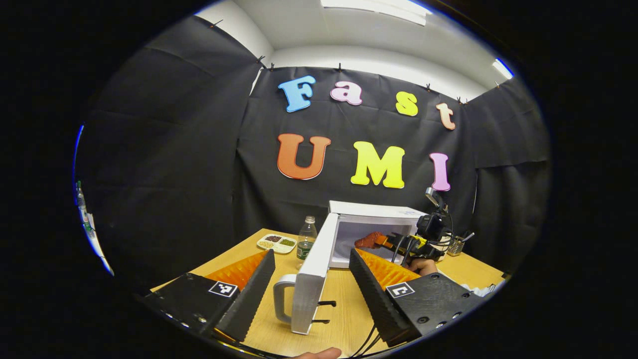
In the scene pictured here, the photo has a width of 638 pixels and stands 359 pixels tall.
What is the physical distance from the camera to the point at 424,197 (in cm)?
84.7

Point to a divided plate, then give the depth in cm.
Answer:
(277,243), 61.3 cm

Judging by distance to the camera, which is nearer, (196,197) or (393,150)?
(196,197)

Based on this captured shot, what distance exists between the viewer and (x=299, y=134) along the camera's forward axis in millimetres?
926

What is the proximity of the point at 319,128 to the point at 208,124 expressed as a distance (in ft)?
2.148

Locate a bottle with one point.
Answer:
(306, 236)

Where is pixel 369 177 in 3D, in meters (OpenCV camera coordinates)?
(0.311, -0.030, 0.912)

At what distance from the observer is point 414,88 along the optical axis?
3.026 feet

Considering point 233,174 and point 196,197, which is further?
point 233,174

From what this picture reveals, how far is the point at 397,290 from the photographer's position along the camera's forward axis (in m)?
0.063

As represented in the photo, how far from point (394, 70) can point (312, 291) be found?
5.429ft

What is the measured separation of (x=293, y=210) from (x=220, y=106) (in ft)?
2.662

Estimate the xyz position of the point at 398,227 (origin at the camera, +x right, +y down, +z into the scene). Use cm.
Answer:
(28.5, 18.0, 48.4)

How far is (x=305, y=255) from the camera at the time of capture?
442 mm

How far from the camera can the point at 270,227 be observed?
2.959ft

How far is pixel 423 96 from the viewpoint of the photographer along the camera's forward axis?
0.918 m

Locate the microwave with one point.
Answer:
(373, 211)

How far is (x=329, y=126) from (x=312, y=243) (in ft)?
2.558

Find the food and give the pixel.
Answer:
[368,240]

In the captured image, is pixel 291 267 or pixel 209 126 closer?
pixel 291 267

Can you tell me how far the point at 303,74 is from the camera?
95.5cm
